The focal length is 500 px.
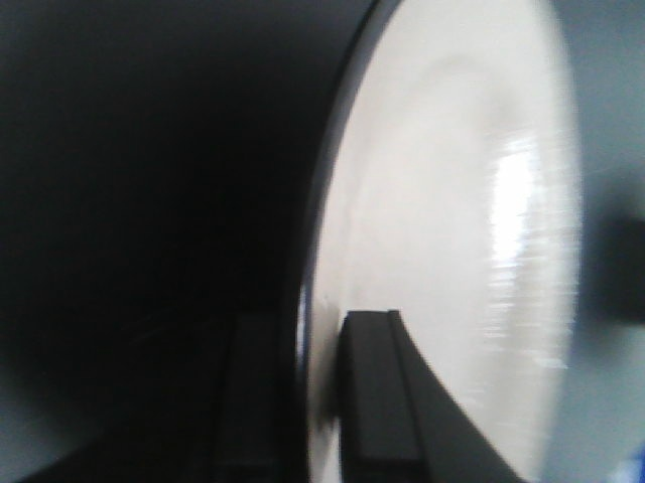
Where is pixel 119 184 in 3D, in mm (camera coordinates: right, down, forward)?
(-55, -10, 145)

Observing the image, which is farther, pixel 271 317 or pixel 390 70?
pixel 390 70

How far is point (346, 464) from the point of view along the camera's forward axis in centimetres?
7.2

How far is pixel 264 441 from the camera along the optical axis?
0.233ft

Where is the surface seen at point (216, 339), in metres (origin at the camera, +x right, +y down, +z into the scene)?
(-0.018, 0.023, 0.095)

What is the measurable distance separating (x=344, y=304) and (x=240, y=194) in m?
0.063

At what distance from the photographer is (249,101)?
174 millimetres

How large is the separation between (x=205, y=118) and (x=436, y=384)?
4.54 inches

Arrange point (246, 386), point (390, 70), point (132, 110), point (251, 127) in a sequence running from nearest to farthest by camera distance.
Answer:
point (246, 386) < point (390, 70) < point (132, 110) < point (251, 127)

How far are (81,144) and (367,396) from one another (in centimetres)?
10.4

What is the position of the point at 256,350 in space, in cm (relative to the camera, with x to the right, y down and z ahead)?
(-1.0, 2.4, 9.0)

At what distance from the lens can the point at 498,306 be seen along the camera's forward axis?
21.8cm

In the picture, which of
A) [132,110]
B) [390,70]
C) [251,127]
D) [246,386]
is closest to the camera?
[246,386]

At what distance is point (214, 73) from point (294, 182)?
48 mm

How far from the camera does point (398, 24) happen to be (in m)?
0.118

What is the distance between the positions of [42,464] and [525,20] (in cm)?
20.6

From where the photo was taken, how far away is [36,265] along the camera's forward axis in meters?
0.132

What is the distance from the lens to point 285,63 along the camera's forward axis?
18.3 cm

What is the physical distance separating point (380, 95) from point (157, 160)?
0.071 m

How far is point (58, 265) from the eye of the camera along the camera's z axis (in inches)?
5.33

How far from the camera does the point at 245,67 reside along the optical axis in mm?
172

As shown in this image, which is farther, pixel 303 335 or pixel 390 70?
pixel 390 70

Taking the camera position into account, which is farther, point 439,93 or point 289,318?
point 439,93
